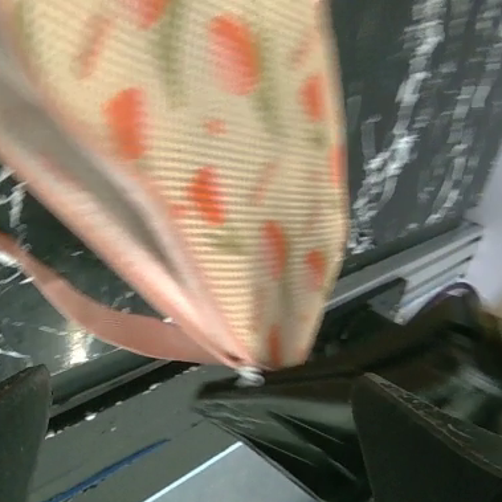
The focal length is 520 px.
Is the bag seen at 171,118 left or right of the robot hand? Left
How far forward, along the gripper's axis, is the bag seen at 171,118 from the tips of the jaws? 82 millimeters
